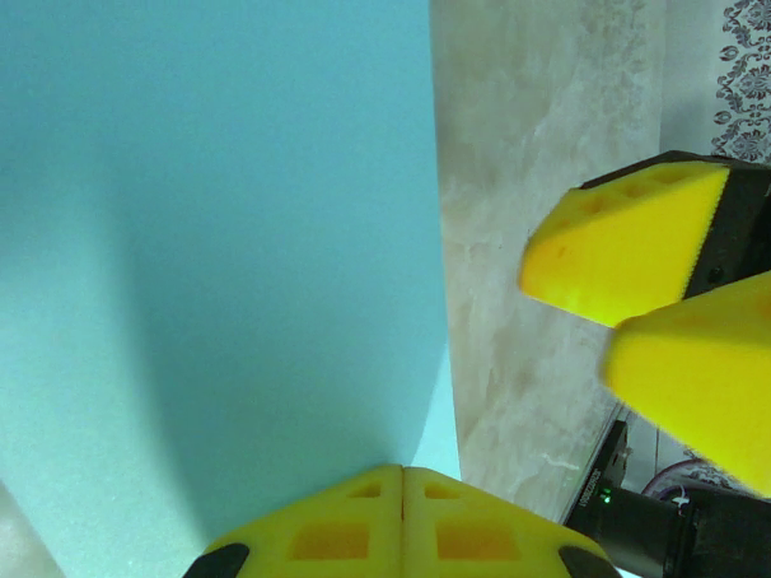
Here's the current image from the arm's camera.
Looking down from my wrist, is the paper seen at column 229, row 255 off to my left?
yes
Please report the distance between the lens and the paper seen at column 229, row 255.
I'd say 10.3 cm.
